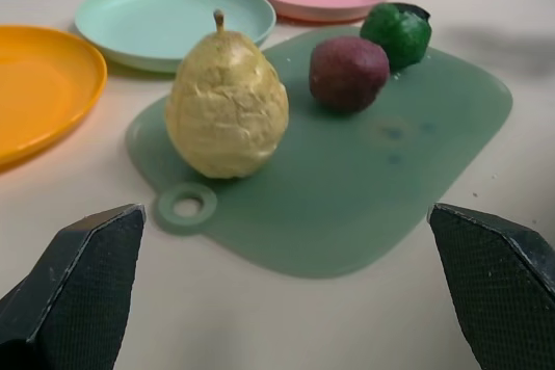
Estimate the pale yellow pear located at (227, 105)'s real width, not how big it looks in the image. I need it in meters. 0.067 m.
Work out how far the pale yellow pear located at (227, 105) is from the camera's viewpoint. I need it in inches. 8.4 in.
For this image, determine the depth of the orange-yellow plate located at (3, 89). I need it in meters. 0.326 m.
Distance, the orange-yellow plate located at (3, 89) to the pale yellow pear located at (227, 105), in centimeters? 21.9 cm.
